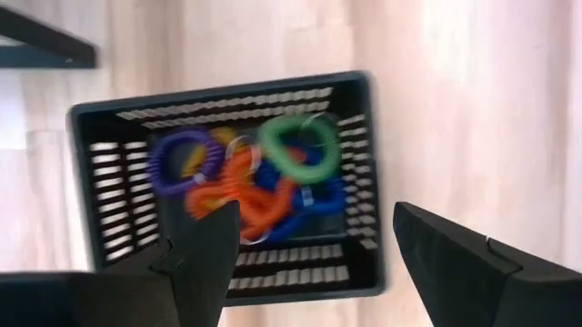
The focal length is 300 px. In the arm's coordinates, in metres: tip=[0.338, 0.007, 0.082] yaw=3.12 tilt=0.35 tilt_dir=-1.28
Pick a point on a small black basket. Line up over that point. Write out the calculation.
Small black basket: pixel (358, 173)
Going straight down, the gripper lands at: (324, 193)
Error right in the image ≈ 0.021 m
Error up in the image ≈ 0.014 m
Image right, in the arm's axes = (cos(yaw), sin(yaw)) = (cos(3.12), sin(3.12)) = (-1.000, 0.022)
Image up, in the arm's axes = (-sin(yaw), cos(yaw)) = (-0.022, -1.000)
Move = error right × image right + error up × image up = 0.021 × (-1.000, 0.022) + 0.014 × (-0.022, -1.000) = (-0.021, -0.014) m
Goal = tip + move = (0.338, 0.007) + (-0.021, -0.014) = (0.317, -0.007) m
Length of the move = √((-0.021)² + (-0.014)²) = 0.025 m
Lined up already (within 0.02 m)? 0.025 ≥ 0.02, so no
